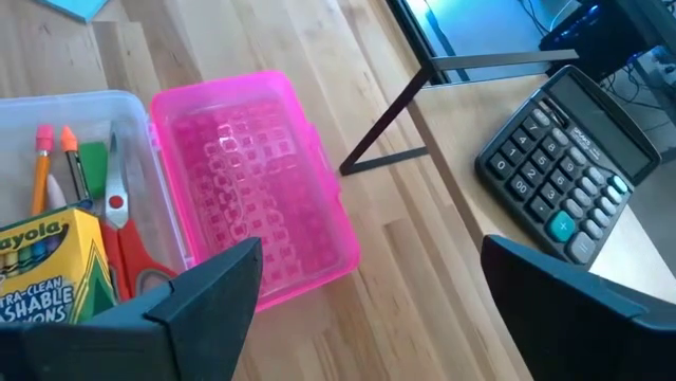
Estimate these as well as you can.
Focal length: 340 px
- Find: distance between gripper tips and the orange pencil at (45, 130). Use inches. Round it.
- roughly 13 in
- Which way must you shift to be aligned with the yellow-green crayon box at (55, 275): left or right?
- left
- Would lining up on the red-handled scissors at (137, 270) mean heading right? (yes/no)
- no
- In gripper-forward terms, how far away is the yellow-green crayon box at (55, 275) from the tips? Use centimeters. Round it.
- roughly 9 cm
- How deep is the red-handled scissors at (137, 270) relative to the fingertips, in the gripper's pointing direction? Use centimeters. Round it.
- roughly 14 cm
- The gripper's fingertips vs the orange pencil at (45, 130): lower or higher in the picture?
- lower
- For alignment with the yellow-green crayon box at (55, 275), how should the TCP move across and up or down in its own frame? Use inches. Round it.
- left 8 in; down 3 in
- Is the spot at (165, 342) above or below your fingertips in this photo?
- below
